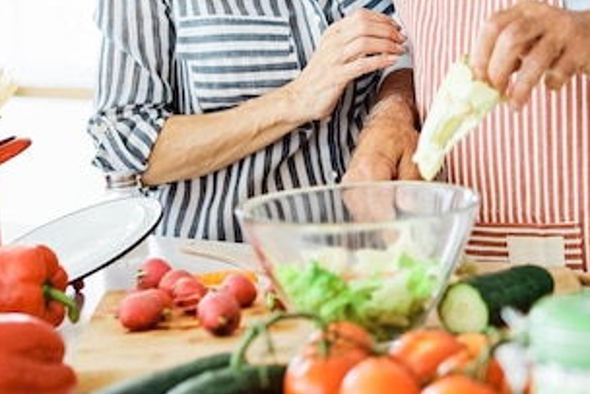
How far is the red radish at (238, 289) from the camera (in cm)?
175.5
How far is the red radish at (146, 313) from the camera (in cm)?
170.7
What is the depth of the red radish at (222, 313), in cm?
166.3
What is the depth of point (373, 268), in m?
1.512
